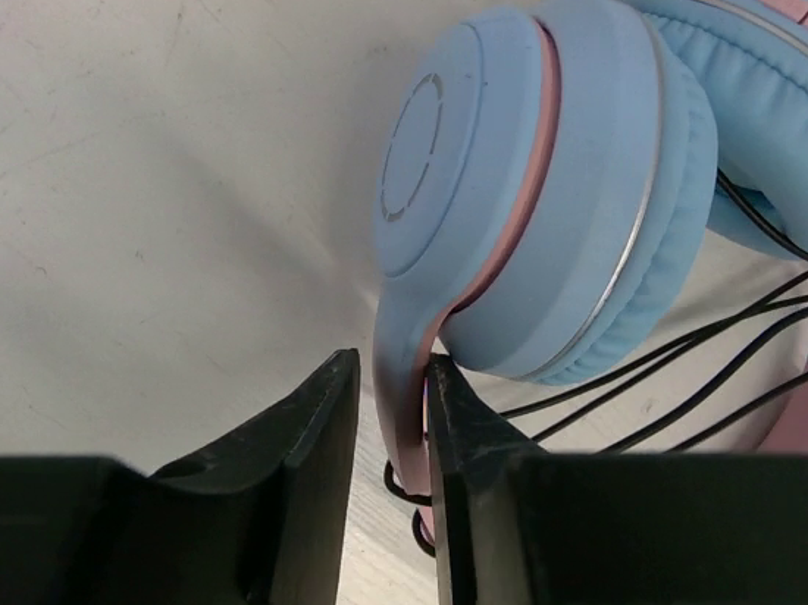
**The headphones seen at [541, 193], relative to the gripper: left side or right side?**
Right.

